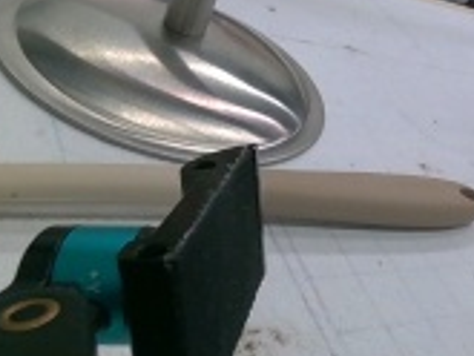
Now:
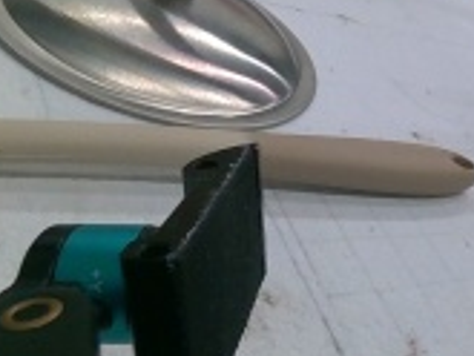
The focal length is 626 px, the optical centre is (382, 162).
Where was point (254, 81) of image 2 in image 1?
[264, 116]
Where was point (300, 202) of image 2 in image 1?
[309, 237]
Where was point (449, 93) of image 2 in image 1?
[456, 122]
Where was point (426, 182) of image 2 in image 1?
[434, 215]
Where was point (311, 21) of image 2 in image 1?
[319, 53]
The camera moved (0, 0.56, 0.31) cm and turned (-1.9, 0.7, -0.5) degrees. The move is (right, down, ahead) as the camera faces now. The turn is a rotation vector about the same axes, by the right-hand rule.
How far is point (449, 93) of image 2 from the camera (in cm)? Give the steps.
Match in image 1: (456, 122)
Lens distortion: small
Corrected for the turn = (456, 122) rotated by (1.9, -0.7, 0.5) degrees = (449, 102)
Shift in y = 102 - 93 = 9 px, too small to triangulate
Depth by eye ≈ 37.9 cm
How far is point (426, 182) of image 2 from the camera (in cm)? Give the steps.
Match in image 1: (434, 215)
Lens distortion: small
Corrected for the turn = (434, 215) rotated by (1.9, -0.7, 0.5) degrees = (426, 195)
Shift in y = 195 - 182 = 13 px
Pixels from centre = 195 - 162 = 33 px
Depth = (focal length · move down - pixels from centre · move ahead) / shift = (626 · 0.56 - 33 · 0.31) / 13 = (350.56 - 10.23) / 13 = 340.33 / 13 = 26.2 cm
